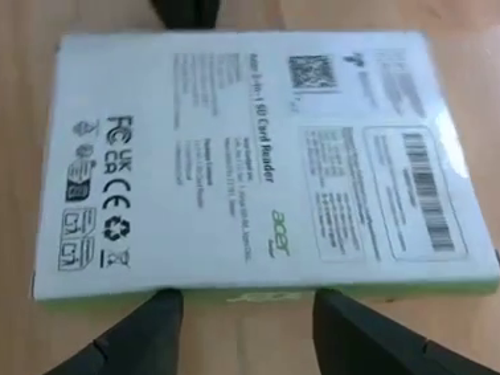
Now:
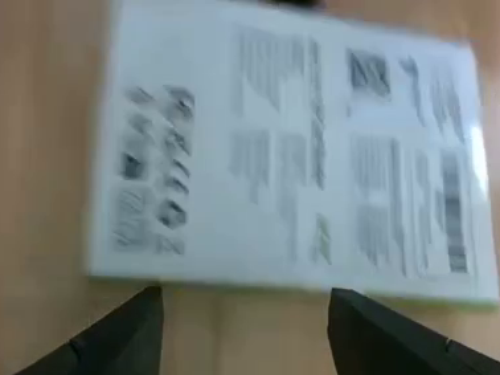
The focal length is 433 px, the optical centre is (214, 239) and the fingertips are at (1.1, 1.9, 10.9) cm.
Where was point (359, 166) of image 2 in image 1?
[310, 156]
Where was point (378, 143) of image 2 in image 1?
[330, 132]
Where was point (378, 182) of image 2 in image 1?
[334, 168]
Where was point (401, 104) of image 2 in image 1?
[350, 92]
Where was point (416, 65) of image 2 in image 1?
[361, 56]
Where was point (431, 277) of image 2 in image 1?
[412, 258]
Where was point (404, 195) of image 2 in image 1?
[365, 178]
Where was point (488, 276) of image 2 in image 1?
[481, 249]
